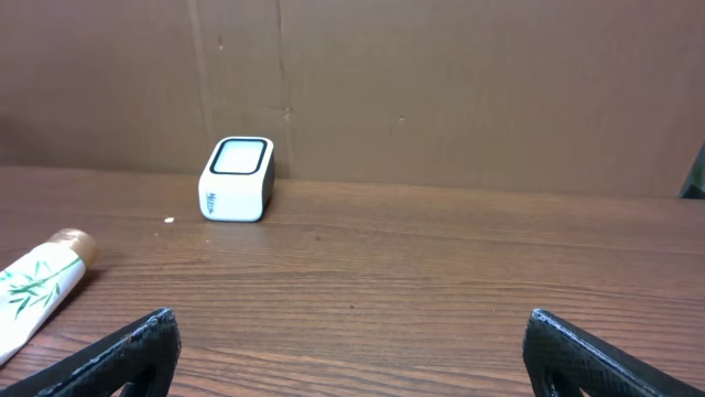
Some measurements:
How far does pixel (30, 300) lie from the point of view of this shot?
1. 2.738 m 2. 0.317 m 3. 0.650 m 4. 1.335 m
2.
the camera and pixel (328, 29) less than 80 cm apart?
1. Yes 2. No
1.
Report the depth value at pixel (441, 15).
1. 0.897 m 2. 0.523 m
2.
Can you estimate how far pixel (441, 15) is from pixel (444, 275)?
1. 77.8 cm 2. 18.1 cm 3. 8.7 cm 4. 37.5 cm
4.
